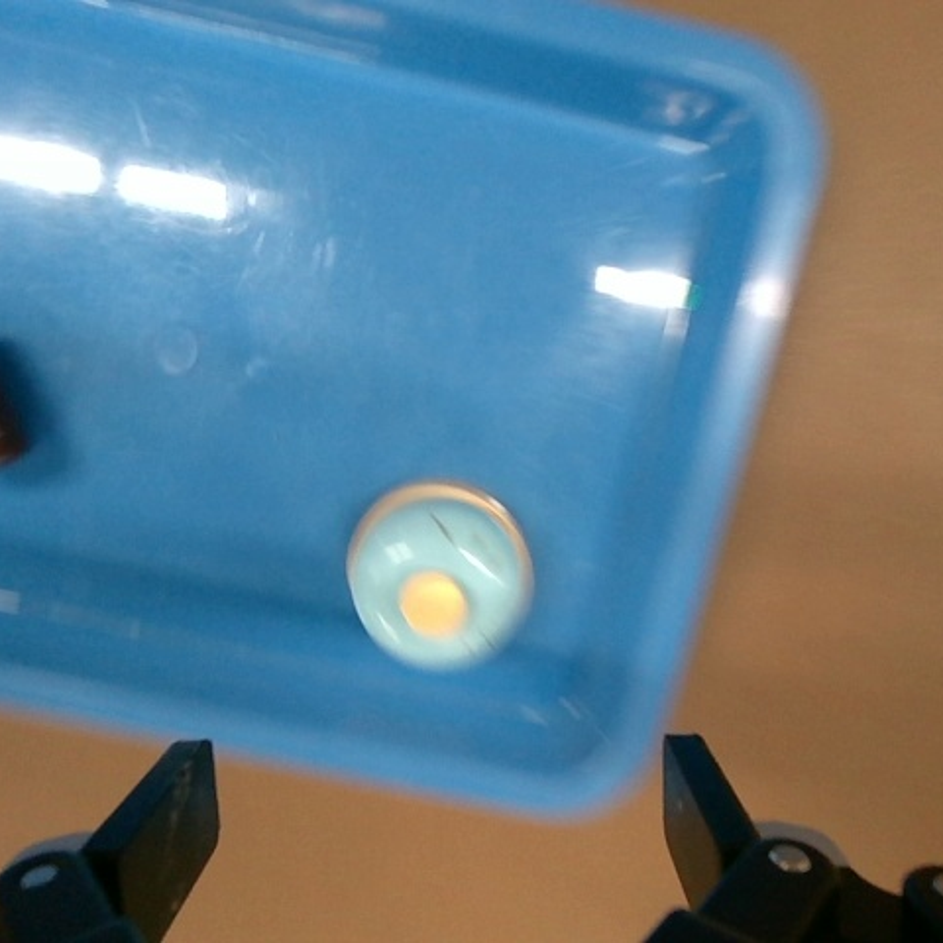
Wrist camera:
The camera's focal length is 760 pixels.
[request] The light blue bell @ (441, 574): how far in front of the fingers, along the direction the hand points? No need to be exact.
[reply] About 3 in
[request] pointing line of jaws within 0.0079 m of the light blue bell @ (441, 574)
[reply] No
